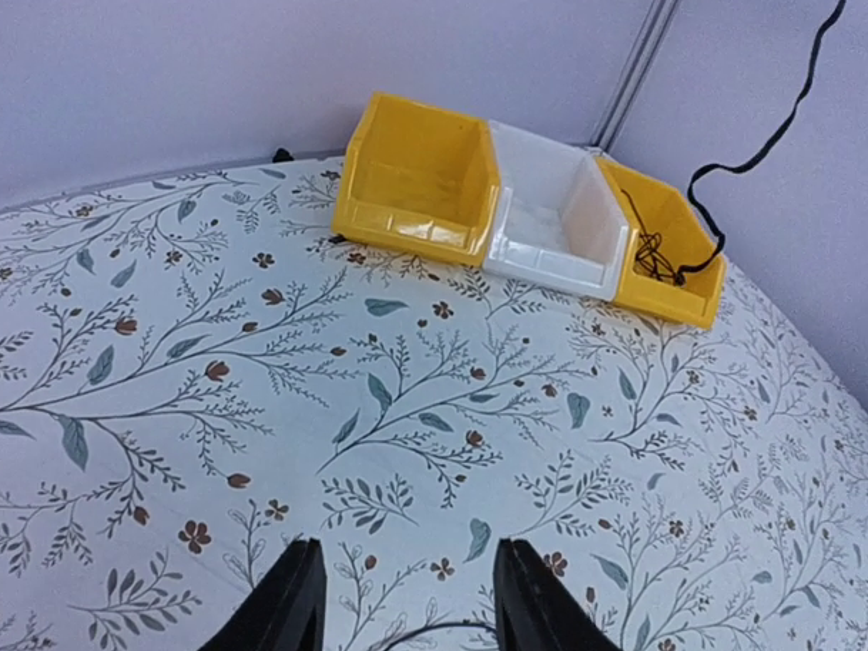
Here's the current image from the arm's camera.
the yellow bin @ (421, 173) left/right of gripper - Right.
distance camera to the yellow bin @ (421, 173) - 49 cm.
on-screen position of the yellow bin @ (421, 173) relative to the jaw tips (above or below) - Above.
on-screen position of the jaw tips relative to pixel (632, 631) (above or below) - Above.
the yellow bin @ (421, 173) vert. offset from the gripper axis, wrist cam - Up: 1 cm.
